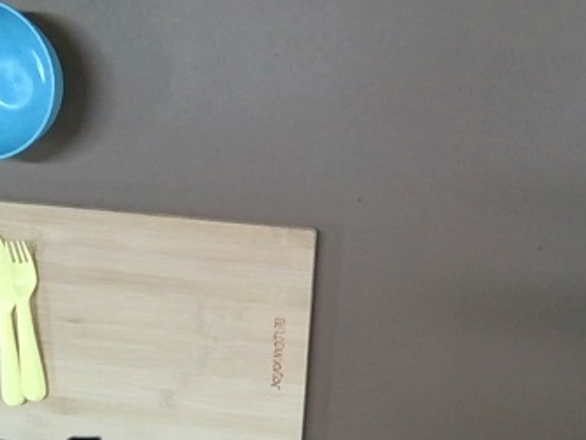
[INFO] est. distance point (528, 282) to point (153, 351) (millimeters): 353
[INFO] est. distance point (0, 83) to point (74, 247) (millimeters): 160
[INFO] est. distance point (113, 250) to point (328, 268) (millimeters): 198
